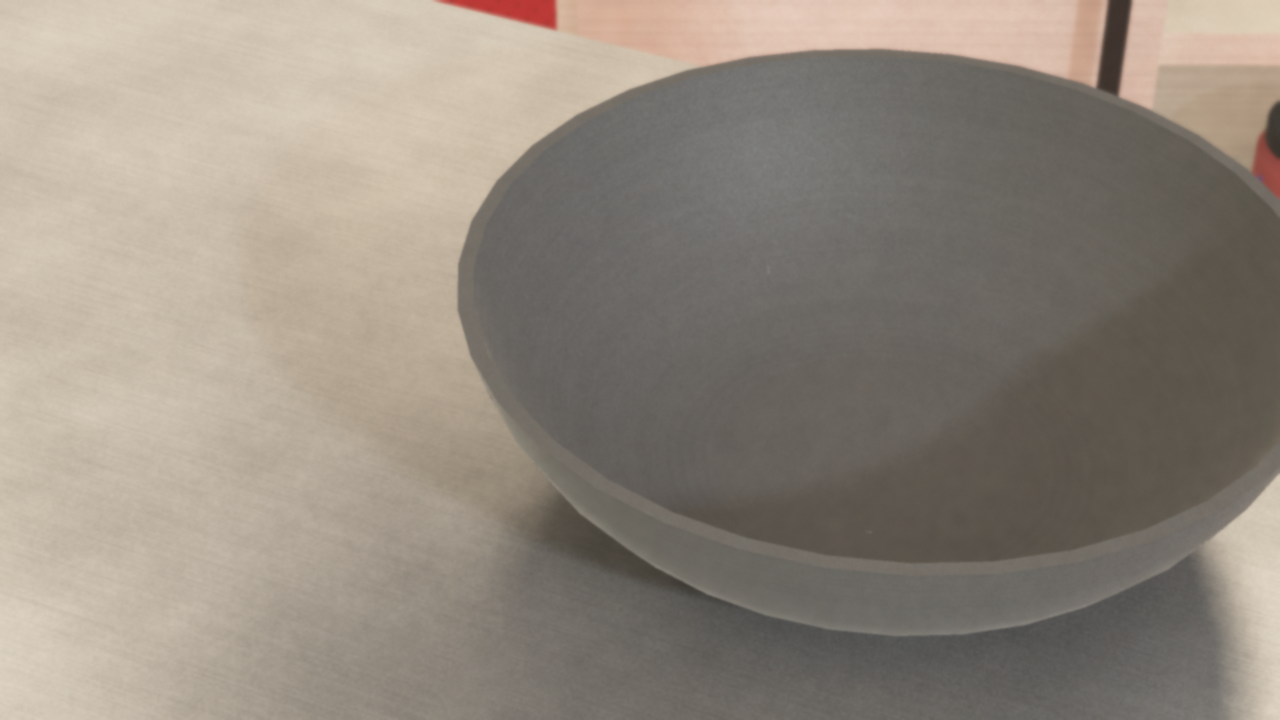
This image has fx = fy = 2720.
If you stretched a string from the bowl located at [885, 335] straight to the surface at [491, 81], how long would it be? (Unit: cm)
13.4cm
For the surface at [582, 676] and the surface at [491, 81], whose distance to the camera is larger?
the surface at [491, 81]
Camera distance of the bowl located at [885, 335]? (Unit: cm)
55.6cm
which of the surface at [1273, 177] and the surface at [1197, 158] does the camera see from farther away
the surface at [1273, 177]
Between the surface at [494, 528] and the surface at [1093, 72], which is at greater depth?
the surface at [1093, 72]
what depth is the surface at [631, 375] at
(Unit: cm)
53.5cm
